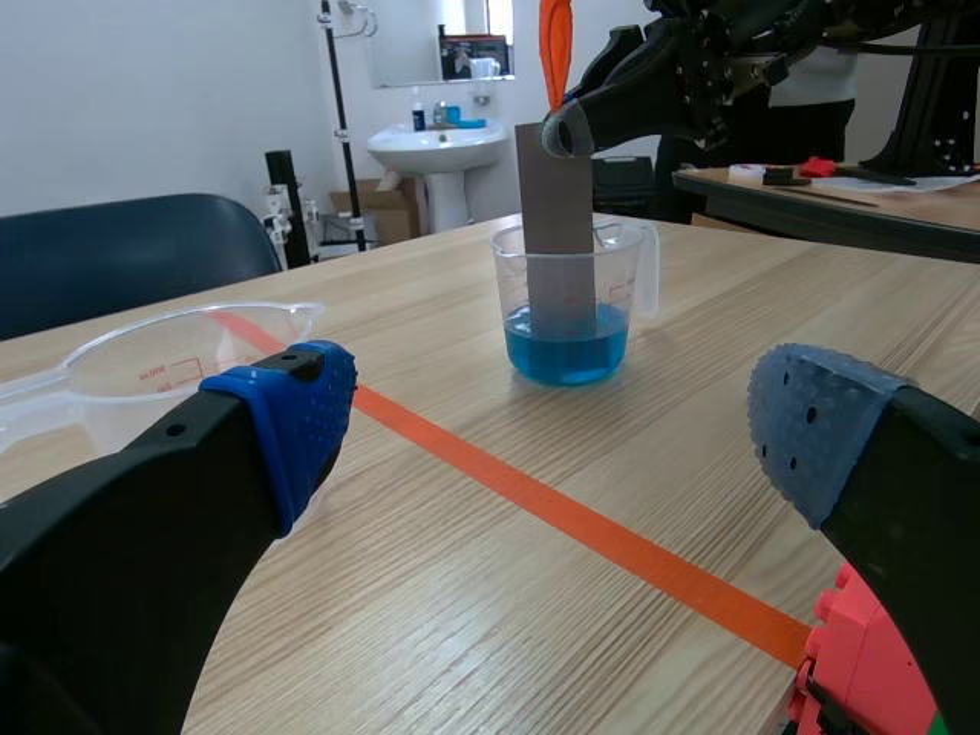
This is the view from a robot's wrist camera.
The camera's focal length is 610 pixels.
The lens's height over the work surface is 17.3 centimeters.
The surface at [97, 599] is 12.6 centimeters above the work surface.
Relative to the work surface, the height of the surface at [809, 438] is 11.8 centimeters.
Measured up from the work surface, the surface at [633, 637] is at 0.0 centimeters.
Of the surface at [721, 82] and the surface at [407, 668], the surface at [407, 668] is lower.
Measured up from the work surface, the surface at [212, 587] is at 11.1 centimeters.
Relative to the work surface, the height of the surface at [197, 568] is 11.6 centimeters.
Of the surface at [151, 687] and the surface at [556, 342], the surface at [556, 342] is lower.
